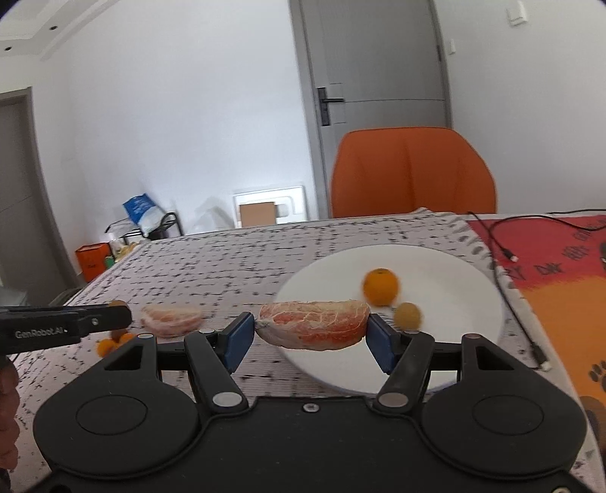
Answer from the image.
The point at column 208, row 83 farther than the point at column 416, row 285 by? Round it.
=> 1.2 meters.
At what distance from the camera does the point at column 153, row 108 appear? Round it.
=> 1.5 meters.
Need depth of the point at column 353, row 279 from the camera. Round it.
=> 0.3 meters.
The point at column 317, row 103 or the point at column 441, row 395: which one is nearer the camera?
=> The point at column 441, row 395.
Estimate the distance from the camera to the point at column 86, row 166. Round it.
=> 1.7 meters.
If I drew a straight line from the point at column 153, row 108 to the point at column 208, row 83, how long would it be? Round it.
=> 0.4 meters.
